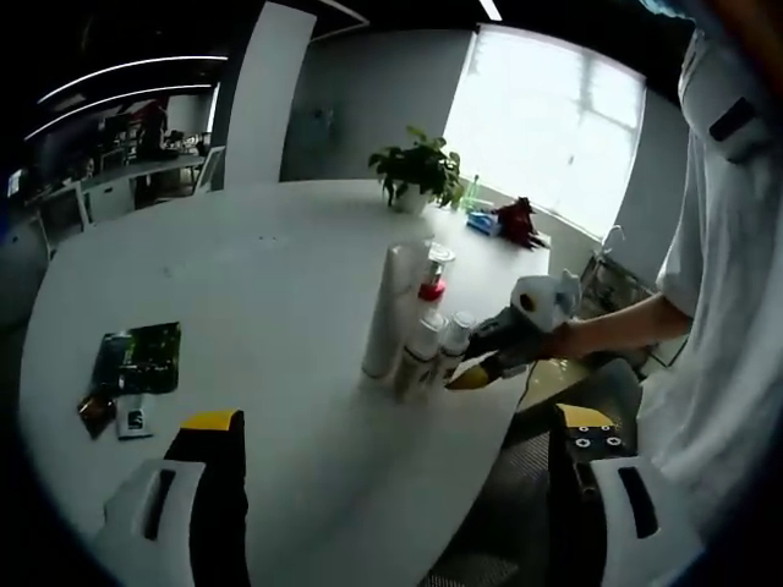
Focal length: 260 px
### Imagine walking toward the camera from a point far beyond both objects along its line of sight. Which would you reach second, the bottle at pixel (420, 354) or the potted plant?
The bottle.

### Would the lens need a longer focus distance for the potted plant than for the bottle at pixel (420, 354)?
Yes.

